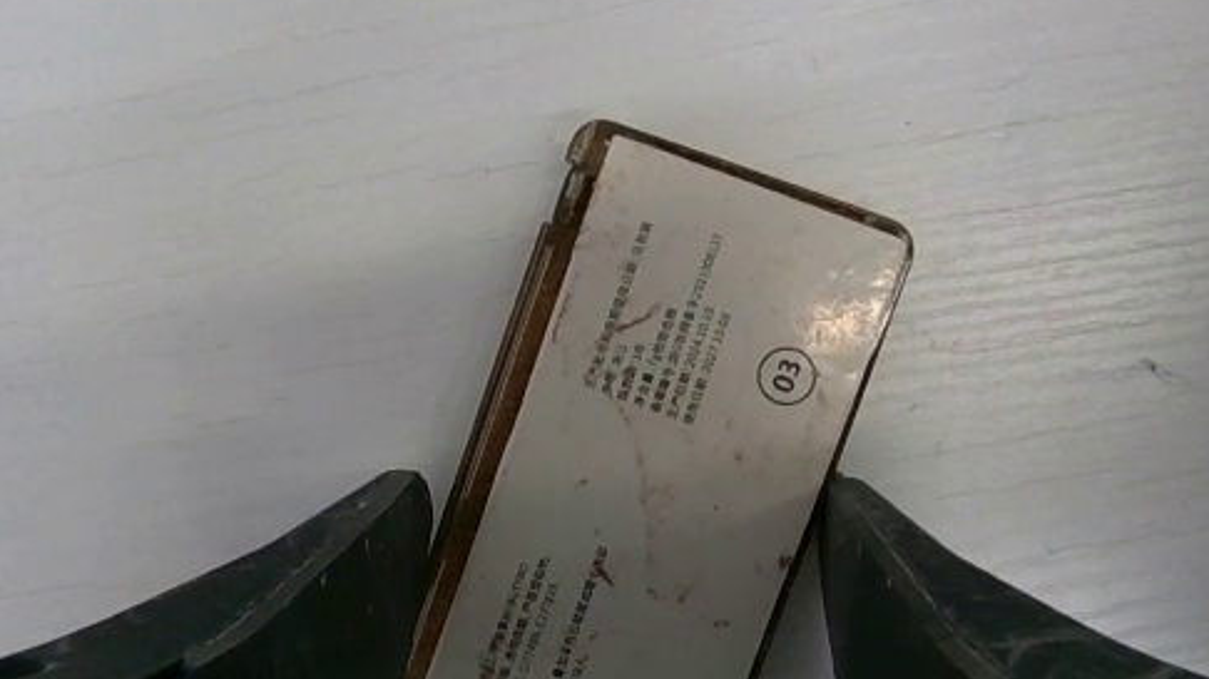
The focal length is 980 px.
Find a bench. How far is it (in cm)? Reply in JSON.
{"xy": [252, 83], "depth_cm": 15.3}
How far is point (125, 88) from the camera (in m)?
0.154
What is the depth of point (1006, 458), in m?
0.149
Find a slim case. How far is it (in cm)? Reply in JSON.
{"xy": [675, 555], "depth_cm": 14.3}
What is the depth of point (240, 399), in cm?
15.5
